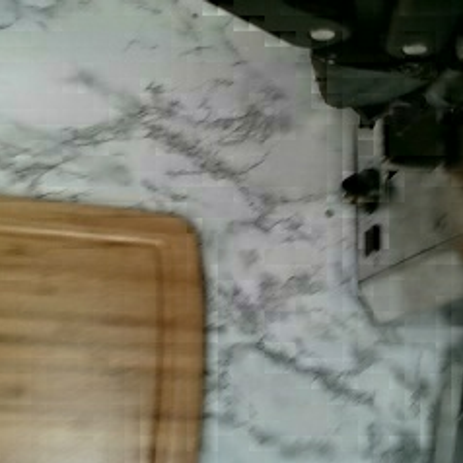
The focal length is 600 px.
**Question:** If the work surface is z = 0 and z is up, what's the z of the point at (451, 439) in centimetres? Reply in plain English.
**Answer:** Measured up from the work surface, the point at (451, 439) is at 5.0 centimetres.

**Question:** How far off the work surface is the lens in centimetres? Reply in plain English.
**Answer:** The camera is 39.3 centimetres above the work surface.

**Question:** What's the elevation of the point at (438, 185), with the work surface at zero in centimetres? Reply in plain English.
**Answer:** Measured up from the work surface, the point at (438, 185) is at 14.0 centimetres.

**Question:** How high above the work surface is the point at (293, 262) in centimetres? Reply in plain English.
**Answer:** Measured up from the work surface, the point at (293, 262) is at 0.0 centimetres.

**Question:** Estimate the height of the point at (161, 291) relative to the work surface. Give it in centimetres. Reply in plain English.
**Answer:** The point at (161, 291) is 1.8 centimetres above the work surface.

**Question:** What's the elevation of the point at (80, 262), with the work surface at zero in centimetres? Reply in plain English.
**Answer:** Relative to the work surface, the height of the point at (80, 262) is 1.9 centimetres.

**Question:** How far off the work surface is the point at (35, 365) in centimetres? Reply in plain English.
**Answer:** The point at (35, 365) is 1.9 centimetres above the work surface.

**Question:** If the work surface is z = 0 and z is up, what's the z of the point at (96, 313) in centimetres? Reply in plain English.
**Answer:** The point at (96, 313) is 1.9 centimetres above the work surface.

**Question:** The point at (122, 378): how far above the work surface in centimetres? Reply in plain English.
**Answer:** The point at (122, 378) is 1.9 centimetres above the work surface.

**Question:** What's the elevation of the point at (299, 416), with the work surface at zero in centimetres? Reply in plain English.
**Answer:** Relative to the work surface, the height of the point at (299, 416) is 0.0 centimetres.

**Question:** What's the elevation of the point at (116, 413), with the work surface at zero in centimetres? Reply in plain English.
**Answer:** Measured up from the work surface, the point at (116, 413) is at 1.9 centimetres.

